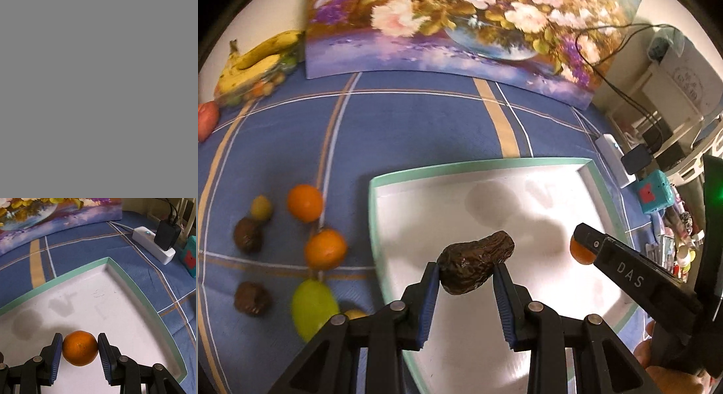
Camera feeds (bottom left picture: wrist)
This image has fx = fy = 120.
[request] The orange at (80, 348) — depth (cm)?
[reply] 10.4
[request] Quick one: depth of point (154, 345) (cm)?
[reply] 16.1
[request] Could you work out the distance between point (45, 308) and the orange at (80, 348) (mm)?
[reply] 108
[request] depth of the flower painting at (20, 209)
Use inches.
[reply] 8.0
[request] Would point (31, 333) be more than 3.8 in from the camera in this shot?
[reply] yes
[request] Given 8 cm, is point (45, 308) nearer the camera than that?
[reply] no
